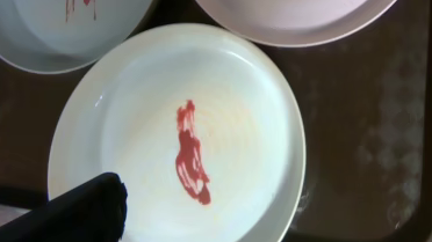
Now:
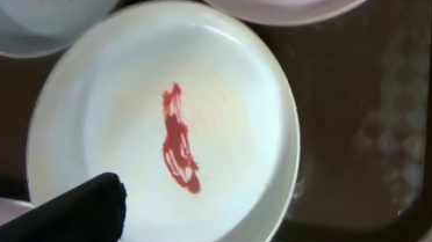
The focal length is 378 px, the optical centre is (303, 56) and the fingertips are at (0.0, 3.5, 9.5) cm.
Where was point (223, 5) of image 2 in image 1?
[236, 28]
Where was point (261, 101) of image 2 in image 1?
[270, 118]
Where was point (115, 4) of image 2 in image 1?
[136, 27]
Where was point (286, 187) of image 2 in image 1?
[292, 198]
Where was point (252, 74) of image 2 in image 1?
[261, 93]
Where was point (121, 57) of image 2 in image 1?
[139, 75]
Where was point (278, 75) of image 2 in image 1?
[286, 94]
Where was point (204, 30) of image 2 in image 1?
[218, 52]
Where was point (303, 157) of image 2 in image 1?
[308, 171]
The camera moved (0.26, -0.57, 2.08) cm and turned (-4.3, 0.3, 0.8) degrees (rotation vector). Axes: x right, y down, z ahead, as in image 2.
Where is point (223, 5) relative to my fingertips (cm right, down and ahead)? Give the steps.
Same point in image 1: (236, 28)
Lens distortion: small
With the camera's turn undone = (236, 28) rotated by (4.3, -0.3, -0.8) degrees = (233, 0)
Disparity in x = 233 − 223 = 10 px
Pixels from centre = 233 − 303 = -70 px
Depth = (focal length × move right − pixels from centre × move ahead) / disparity = (378 × 0.26 − (-70) × 2.08) / 10 = (98.28 − (-145.6)) / 10 = 243.88 / 10 = 24.4 cm
Right of the camera = (x − centre x) × depth / focal length = (223 − 303) × 24.4 / 378 = -5.2 cm
Down from the camera = (y − centre y) × depth / focal length = (5 − 56) × 24.4 / 378 = -3.3 cm
Offset = (right, down, depth) − fingertips = (-5.2, -3.3, 24.4) − (0.0, 3.5, 9.5) = (-5.2, -6.8, 14.9) cm
Would the fingertips close on that exact spot? no
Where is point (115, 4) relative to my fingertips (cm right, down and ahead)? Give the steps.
Same point in image 1: (136, 27)
Lens distortion: small
With the camera's turn undone = (136, 27) rotated by (4.3, -0.3, -0.8) degrees = (132, 1)
Disparity in x = 132 − 115 = 17 px
Pixels from centre = 132 − 303 = -171 px
Depth = (focal length × move right − pixels from centre × move ahead) / disparity = (378 × 0.26 − (-171) × 2.08) / 17 = (98.28 − (-355.68)) / 17 = 453.96 / 17 = 26.7 cm
Right of the camera = (x − centre x) × depth / focal length = (115 − 303) × 26.7 / 378 = -13.3 cm
Down from the camera = (y − centre y) × depth / focal length = (4 − 56) × 26.7 / 378 = -3.7 cm
Offset = (right, down, depth) − fingertips = (-13.3, -3.7, 26.7) − (0.0, 3.5, 9.5) = (-13.3, -7.2, 17.2) cm
Would the fingertips close on that exact spot? no
